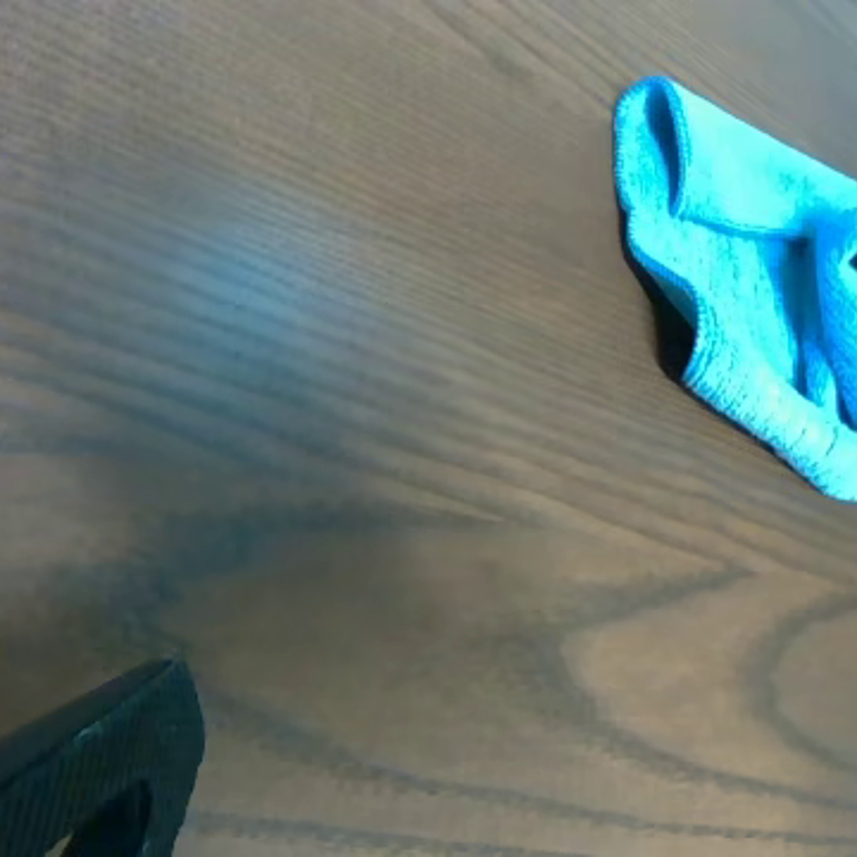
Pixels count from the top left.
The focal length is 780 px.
**Question:** Is the gap between the fingertips and the cloth at (786, 258) smaller than 50 cm?
**Answer:** Yes.

